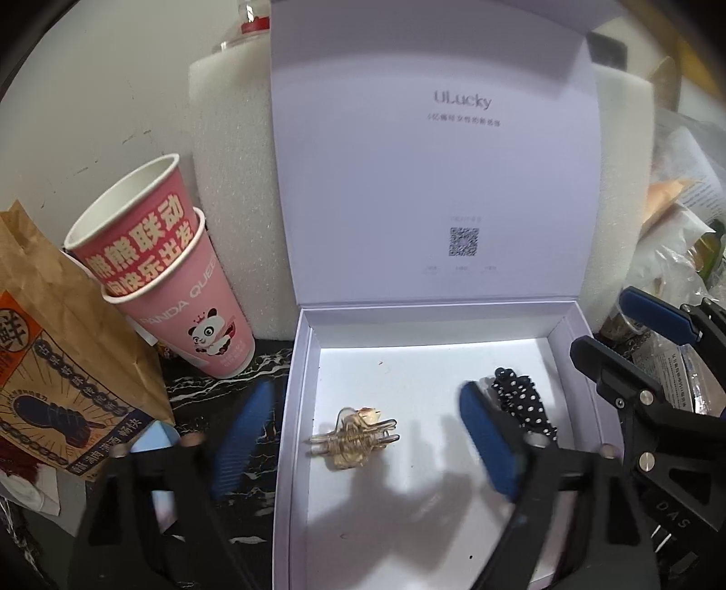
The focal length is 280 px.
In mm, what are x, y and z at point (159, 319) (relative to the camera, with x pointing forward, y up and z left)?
(138, -8, 124)

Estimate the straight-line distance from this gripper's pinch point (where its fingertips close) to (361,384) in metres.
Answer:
0.09

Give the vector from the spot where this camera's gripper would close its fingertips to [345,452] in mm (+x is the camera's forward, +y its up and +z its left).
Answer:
(33, -60, 10)

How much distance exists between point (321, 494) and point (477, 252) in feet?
0.65

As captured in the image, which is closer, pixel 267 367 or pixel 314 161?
pixel 314 161

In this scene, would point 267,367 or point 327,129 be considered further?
point 267,367

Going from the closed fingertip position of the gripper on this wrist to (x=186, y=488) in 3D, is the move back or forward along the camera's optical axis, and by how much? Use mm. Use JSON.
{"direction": "back", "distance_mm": 81}

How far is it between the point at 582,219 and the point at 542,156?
2.29 inches

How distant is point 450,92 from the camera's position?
11.9 cm

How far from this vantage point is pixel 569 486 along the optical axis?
0.05 metres

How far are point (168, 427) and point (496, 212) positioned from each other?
0.976ft

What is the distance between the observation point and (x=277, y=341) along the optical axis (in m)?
0.25

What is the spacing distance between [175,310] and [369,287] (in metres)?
0.13

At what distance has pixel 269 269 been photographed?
19.3 cm

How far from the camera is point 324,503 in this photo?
160 millimetres

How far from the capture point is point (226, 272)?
0.636ft

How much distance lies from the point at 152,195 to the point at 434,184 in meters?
0.15

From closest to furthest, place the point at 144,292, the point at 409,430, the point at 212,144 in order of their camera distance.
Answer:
1. the point at 144,292
2. the point at 212,144
3. the point at 409,430

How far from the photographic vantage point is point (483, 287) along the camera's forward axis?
0.590ft

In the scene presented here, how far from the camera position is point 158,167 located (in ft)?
0.42

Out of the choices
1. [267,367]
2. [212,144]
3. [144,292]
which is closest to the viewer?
[144,292]

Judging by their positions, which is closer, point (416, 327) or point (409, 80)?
point (409, 80)

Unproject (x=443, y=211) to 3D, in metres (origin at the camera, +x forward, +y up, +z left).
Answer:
(0.156, 0.058, -0.049)

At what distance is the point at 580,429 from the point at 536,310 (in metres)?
0.11

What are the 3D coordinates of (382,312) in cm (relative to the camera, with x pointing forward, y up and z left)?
(19.5, -0.4, -1.4)

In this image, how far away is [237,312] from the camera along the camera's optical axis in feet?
0.67

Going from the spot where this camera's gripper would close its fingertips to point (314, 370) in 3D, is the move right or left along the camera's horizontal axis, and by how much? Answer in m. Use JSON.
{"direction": "left", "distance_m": 0.037}
